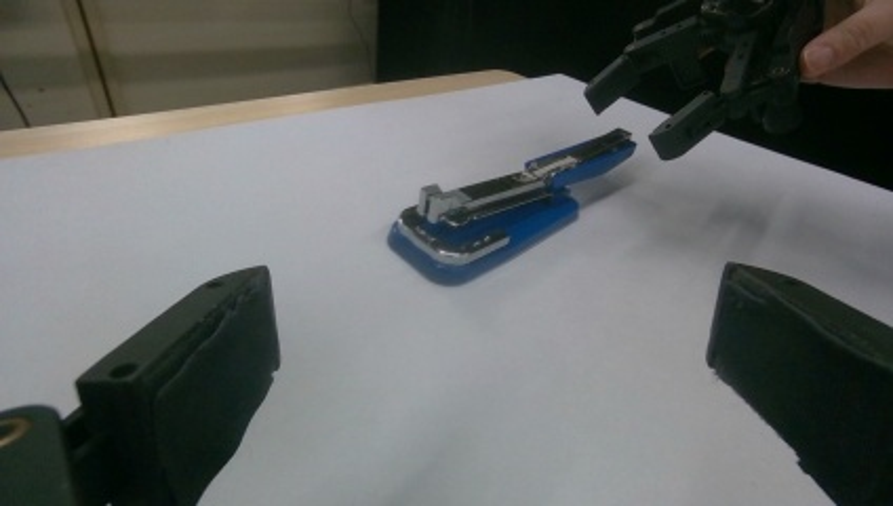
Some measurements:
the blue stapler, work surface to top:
3.7 centimeters
